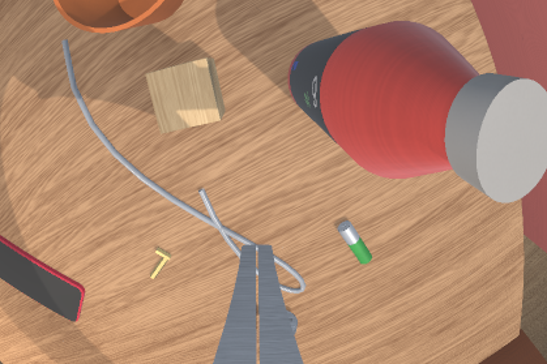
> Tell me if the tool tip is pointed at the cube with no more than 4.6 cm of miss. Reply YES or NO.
NO
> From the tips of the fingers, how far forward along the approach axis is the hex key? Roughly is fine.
11 cm from the fingertips.
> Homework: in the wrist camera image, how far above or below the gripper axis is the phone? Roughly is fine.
The phone is 14 cm down.
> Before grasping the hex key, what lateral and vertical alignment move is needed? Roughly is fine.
Approximately 9 cm to the left and 10 cm down.
